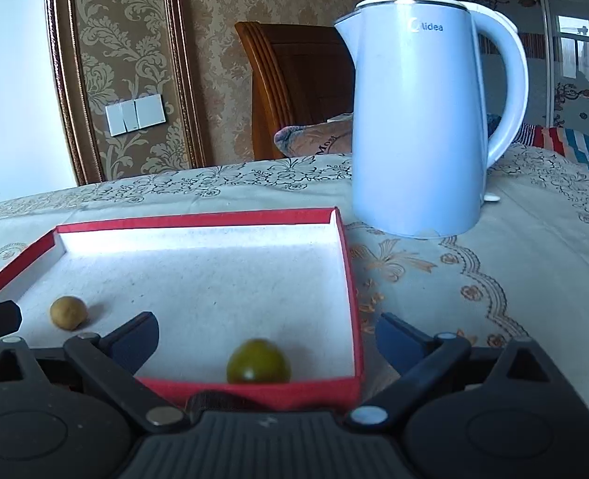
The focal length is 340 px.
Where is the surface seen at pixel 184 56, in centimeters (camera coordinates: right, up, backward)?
(-33.3, 56.9, -93.6)

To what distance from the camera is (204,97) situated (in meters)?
1.082

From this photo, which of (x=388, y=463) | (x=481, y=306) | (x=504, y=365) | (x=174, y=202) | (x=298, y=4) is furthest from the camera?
(x=298, y=4)

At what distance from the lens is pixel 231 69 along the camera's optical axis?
1.121 meters

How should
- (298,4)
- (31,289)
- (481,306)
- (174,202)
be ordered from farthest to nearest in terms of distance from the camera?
1. (298,4)
2. (174,202)
3. (31,289)
4. (481,306)

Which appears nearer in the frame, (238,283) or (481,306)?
(481,306)

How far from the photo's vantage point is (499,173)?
469mm

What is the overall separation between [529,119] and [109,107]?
3506mm

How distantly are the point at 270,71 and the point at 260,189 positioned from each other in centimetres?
81.7

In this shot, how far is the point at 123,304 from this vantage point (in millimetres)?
261

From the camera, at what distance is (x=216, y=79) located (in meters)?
1.092

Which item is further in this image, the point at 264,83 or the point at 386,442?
the point at 264,83

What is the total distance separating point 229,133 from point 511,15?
124.63 inches

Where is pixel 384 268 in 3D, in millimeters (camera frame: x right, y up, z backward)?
(76, -24, -287)

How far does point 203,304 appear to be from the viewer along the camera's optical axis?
26.0 cm

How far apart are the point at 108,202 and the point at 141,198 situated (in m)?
0.065

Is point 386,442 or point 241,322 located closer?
point 386,442

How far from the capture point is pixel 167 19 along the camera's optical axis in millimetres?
855

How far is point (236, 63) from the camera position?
3.704 ft

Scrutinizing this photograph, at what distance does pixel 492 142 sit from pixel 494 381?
350mm

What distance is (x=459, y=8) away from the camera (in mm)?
245

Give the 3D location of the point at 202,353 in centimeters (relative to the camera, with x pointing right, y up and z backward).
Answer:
(-5.9, -7.5, -21.4)

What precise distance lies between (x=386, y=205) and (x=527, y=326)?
182 millimetres
